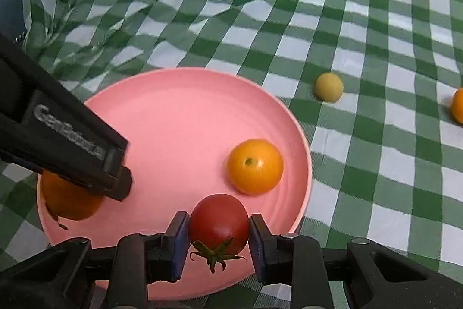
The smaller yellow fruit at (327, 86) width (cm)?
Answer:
My estimate is 2.7 centimetres.
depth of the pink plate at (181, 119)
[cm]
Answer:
Its depth is about 26.4 centimetres.
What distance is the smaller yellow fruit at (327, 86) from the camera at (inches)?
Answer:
11.0 inches, roughly.
